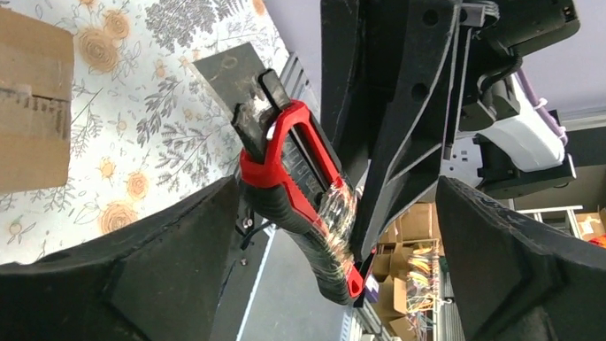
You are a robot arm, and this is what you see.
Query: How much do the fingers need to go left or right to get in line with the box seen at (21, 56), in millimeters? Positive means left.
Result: 169
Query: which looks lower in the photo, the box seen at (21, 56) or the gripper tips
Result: the gripper tips
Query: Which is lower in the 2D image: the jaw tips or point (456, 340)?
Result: point (456, 340)
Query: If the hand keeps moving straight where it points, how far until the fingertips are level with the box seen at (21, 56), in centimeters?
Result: 7.9
